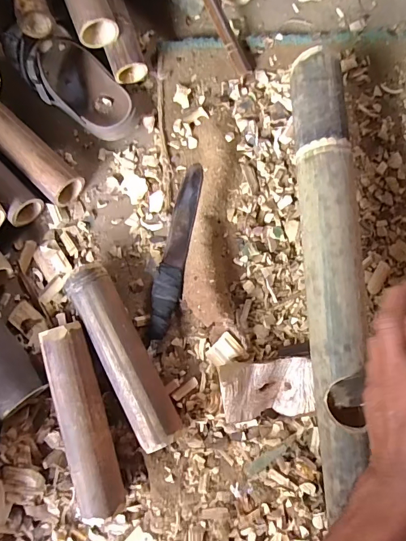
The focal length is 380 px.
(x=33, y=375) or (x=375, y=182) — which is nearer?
(x=33, y=375)

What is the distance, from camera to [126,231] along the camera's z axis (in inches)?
21.97

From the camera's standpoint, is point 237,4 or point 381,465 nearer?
point 381,465

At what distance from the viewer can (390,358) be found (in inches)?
12.05

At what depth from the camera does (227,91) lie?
0.583 m

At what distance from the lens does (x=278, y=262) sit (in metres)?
0.534

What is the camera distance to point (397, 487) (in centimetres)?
28.0

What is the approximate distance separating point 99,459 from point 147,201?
0.352m

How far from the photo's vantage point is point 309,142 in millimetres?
457

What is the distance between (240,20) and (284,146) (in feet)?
0.715

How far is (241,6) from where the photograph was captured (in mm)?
605

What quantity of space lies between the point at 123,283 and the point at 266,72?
1.259 feet

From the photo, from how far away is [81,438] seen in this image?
0.460 metres

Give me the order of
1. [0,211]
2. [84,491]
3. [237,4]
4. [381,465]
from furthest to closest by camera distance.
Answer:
[237,4], [0,211], [84,491], [381,465]

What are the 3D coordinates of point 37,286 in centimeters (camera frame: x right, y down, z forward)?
(-23.9, 2.3, 55.1)

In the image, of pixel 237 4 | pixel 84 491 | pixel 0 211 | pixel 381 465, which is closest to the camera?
pixel 381 465

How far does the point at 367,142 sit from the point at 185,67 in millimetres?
294

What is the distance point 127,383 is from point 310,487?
0.895ft

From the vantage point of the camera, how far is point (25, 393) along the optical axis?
475 mm

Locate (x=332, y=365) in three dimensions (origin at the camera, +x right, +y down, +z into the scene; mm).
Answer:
(143, 105, 416)

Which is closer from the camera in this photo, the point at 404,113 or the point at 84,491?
the point at 84,491

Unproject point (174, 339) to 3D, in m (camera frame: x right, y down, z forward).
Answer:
(-0.041, 0.099, 0.541)

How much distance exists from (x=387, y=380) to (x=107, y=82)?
1.765 feet
